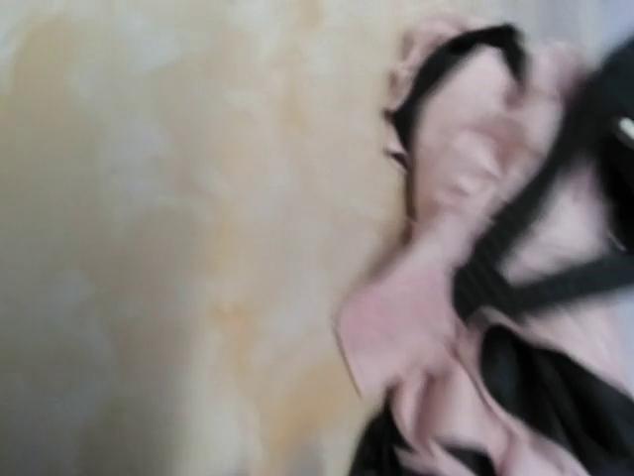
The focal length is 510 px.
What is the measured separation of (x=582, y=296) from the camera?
121 millimetres

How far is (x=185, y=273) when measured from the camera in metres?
0.094

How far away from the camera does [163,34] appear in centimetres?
9.0

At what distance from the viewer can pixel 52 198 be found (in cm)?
7.4

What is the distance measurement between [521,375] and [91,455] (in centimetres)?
10.3

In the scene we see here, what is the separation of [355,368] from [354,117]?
0.067 metres

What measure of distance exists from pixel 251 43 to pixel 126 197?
0.046 m

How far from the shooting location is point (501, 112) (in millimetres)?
135

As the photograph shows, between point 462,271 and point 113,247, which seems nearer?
point 113,247

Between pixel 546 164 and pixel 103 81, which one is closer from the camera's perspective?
pixel 103 81

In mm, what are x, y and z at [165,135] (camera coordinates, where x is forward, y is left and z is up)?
(90, 27, 19)

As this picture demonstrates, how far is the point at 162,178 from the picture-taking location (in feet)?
0.296

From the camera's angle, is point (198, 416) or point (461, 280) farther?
point (461, 280)

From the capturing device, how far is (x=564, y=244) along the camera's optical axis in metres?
0.127

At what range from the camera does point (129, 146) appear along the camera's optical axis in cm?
8.5

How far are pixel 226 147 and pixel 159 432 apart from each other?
5.7 cm

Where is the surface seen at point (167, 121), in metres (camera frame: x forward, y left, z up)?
(0.091, 0.027, 0.022)

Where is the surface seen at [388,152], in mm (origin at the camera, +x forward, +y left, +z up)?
(148, -23, 26)

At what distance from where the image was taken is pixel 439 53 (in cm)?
14.4

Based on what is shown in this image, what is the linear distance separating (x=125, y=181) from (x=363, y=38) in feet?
0.287
